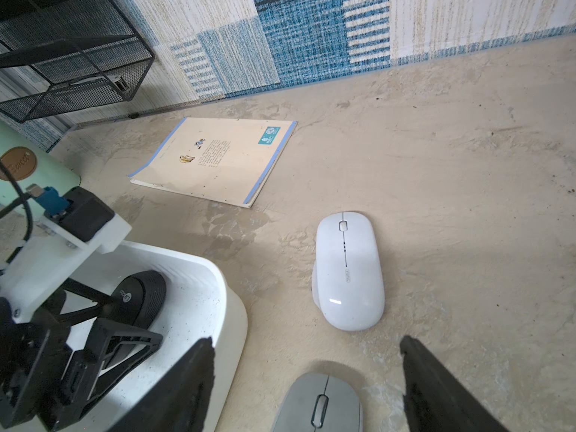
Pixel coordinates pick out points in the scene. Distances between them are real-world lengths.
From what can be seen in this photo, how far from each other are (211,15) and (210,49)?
0.057m

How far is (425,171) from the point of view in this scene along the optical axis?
28.3 centimetres

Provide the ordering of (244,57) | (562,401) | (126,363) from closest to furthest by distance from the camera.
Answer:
1. (562,401)
2. (126,363)
3. (244,57)

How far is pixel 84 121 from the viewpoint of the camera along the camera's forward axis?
2.404ft

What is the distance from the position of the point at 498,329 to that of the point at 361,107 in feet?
1.026

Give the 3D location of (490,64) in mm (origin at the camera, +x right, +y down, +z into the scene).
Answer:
(293, -204, 339)

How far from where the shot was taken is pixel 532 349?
0.175 m

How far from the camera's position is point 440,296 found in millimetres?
214

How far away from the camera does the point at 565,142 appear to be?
24.4 centimetres

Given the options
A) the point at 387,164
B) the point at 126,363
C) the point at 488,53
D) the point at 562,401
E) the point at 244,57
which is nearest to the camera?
the point at 562,401

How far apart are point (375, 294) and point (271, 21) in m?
0.452

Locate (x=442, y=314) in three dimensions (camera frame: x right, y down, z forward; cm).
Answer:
(13.2, 7.8, 20.6)

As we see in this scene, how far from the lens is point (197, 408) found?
8.6cm

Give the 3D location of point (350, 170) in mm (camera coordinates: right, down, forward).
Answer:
(82, -55, 322)

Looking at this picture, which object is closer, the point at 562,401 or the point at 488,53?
the point at 562,401

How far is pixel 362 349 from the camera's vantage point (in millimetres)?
216

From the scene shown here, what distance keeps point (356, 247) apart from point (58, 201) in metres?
0.251

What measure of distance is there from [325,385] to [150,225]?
32.8 centimetres

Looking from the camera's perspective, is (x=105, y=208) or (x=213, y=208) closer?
(x=105, y=208)

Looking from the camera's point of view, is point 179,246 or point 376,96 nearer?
point 179,246

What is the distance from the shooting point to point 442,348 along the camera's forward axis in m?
0.195

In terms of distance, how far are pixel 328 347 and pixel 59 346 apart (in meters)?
0.207

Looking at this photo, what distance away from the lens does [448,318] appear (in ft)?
0.667
